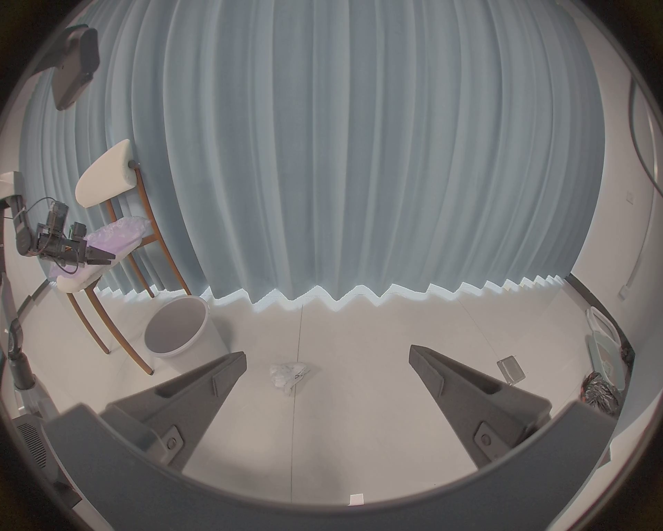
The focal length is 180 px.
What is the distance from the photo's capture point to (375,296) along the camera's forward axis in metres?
0.83

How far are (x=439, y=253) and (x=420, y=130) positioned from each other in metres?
0.47

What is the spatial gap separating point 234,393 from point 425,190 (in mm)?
948

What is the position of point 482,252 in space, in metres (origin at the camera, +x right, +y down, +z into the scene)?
(0.728, -0.072, 0.685)

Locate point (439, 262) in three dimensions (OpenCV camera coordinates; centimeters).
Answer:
(49.3, -2.3, 71.7)

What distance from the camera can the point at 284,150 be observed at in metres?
0.48

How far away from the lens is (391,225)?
60.9 centimetres

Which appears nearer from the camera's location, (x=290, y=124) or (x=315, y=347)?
(x=290, y=124)

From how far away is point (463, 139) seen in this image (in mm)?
428

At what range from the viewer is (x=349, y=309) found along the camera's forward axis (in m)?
0.77

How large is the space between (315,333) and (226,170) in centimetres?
67.0

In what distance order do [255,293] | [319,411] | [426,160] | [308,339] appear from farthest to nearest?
[255,293]
[308,339]
[426,160]
[319,411]

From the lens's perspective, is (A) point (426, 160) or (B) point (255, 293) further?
(B) point (255, 293)

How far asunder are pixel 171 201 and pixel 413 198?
96.5cm

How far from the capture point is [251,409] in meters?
0.42

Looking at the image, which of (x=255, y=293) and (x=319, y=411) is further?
(x=255, y=293)

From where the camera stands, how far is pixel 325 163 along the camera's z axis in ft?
1.69

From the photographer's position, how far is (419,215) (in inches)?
24.26

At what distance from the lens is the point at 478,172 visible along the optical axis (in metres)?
0.49

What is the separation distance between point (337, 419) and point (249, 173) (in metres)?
0.83

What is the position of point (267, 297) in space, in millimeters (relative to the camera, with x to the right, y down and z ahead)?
(-299, 144, 834)

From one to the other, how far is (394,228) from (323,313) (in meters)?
0.45

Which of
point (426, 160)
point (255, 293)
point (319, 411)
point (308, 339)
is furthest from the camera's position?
point (255, 293)
